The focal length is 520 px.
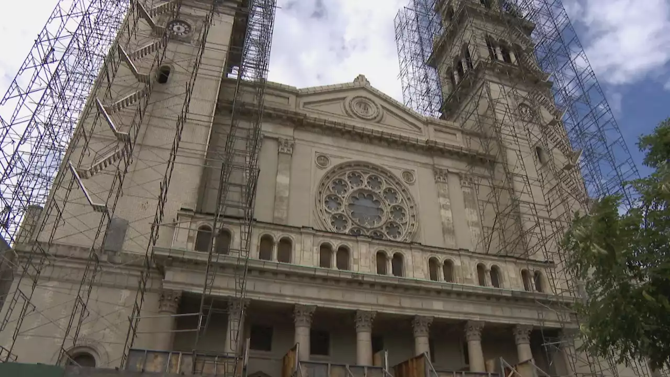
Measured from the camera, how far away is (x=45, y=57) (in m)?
21.5

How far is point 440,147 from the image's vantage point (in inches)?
1081

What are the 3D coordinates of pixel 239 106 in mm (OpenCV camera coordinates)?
(-4421, -3791, 24062)

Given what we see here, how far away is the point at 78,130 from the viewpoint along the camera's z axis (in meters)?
20.4

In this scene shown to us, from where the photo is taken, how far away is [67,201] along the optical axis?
18766 mm

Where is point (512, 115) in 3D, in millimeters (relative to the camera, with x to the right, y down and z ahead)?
(10253, -4183, 30000)

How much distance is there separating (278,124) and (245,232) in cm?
824

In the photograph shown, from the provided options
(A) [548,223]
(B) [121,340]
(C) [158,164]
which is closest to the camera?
(B) [121,340]

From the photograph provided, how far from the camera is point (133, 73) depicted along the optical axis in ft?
74.3

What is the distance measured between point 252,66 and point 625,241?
20.2 metres

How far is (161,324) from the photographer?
16.6 m

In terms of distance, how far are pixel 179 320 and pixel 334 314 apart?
5.42 m

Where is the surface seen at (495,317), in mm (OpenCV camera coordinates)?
(6133, 4896, 19812)

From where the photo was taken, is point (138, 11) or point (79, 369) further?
point (138, 11)

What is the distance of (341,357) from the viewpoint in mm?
19547

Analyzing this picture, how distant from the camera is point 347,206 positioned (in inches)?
963

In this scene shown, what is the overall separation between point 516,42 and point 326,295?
25228 mm

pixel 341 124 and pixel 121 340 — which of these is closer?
pixel 121 340

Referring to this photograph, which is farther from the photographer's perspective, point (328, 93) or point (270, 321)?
point (328, 93)

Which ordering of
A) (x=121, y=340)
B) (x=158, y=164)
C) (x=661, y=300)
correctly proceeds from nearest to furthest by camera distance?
1. (x=661, y=300)
2. (x=121, y=340)
3. (x=158, y=164)

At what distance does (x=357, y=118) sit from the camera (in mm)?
27797

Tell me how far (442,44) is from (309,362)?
2930 cm

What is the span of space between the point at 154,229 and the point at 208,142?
15.7 feet
